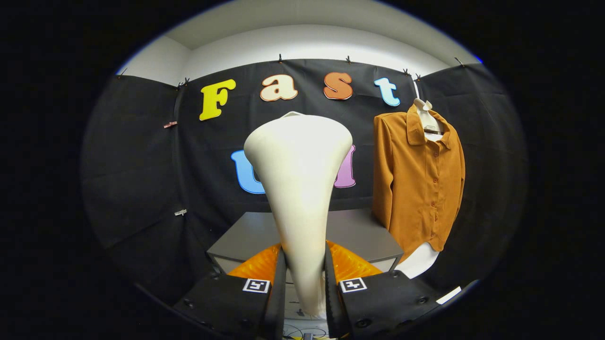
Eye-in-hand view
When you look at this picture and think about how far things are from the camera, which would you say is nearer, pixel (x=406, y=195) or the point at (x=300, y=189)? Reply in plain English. The point at (x=300, y=189), by the look of it.
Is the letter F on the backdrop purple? No, it's yellow.
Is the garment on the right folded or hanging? It's hanging.
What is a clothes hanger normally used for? It is used to hang up clothes so they keep their shape and stay free of creases.
